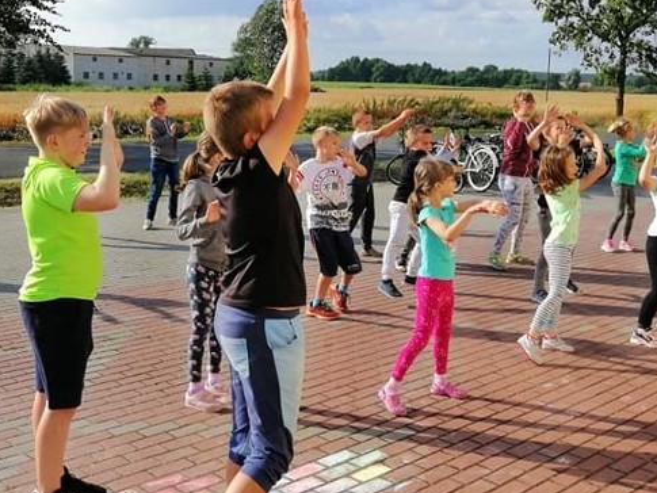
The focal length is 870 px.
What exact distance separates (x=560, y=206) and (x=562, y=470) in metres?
2.73

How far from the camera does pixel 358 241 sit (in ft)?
37.3

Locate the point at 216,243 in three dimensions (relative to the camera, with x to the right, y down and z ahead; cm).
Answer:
(-67, -2, 523)

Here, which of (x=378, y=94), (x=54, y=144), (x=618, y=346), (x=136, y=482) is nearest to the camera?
(x=54, y=144)

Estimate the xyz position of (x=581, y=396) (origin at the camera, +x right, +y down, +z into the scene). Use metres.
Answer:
(1.63, 0.96, 5.65)

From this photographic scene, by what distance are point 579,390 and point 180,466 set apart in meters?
2.71

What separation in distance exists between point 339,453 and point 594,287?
5016 mm

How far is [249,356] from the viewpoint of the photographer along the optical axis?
3.11 meters

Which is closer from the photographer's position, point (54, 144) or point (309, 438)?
point (54, 144)

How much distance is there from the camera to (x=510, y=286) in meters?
8.95

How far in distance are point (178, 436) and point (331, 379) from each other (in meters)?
1.32

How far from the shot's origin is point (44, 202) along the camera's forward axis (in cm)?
354

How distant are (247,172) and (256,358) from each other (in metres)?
0.66

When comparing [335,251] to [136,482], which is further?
[335,251]

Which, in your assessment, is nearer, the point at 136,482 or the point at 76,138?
the point at 76,138

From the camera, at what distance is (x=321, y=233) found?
736 centimetres

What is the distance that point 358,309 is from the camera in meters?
7.91

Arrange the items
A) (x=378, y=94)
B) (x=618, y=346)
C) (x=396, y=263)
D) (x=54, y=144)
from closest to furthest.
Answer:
(x=54, y=144), (x=618, y=346), (x=396, y=263), (x=378, y=94)

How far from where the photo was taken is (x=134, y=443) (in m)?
4.78

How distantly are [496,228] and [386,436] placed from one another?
788 centimetres

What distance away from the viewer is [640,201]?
15.6 meters

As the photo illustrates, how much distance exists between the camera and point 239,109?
3009mm

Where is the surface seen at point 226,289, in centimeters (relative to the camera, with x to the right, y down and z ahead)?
(-37, 15, 319)
